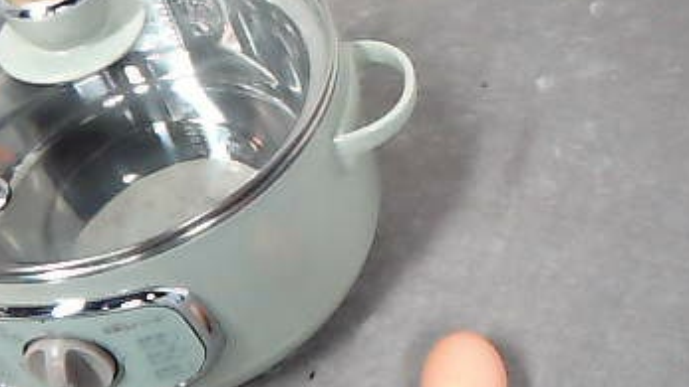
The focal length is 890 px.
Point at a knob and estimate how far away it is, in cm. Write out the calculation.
Pixel: (60, 362)
Edge pixels: (23, 361), (119, 368)
Span in pixels = √((119 - 23)² + (368 - 361)²) = 96 px
Real span ≈ 4.1 cm
Depth = focal length × real span / span in pixels = 890 × 4.1 / 96 = 38.0 cm
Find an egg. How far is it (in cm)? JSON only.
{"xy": [465, 374], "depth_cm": 42.7}
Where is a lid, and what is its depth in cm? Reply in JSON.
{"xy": [116, 86], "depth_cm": 50.7}
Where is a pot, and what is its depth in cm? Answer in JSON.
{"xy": [112, 159], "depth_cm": 52.8}
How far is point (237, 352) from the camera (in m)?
0.43
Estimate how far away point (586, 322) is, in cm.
47.9
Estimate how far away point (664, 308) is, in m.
0.48
